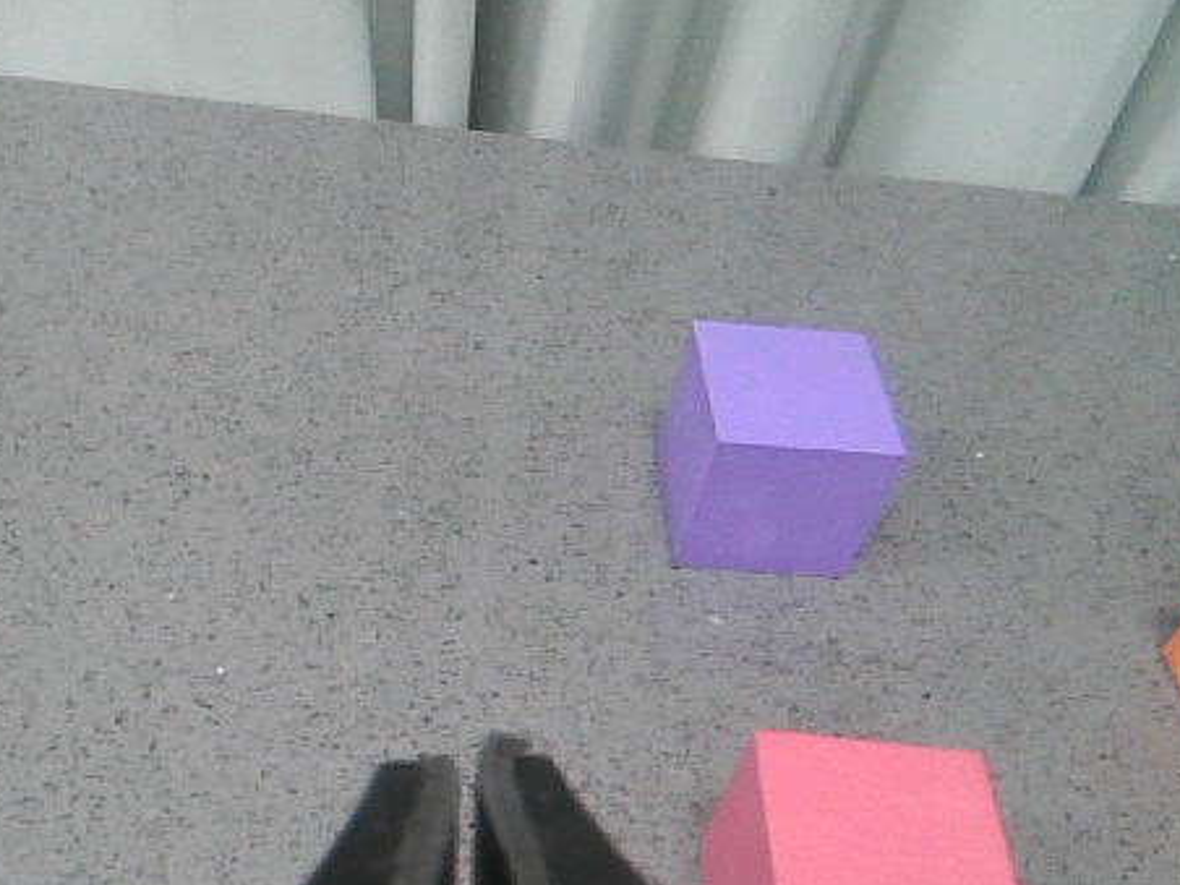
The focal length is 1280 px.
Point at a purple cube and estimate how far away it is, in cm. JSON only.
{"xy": [784, 452], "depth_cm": 40.1}
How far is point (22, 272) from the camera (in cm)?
51.3
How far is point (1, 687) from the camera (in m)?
0.381
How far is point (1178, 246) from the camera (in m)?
0.617
